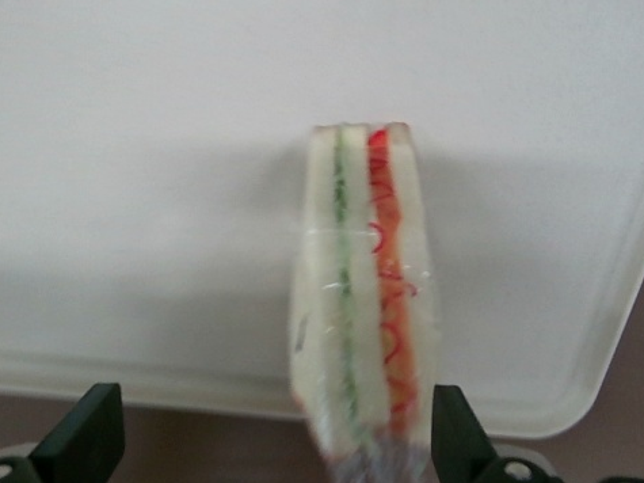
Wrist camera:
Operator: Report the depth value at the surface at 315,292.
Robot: 7.3 inches
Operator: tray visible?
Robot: yes
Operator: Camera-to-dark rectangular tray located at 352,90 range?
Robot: dark rectangular tray not found
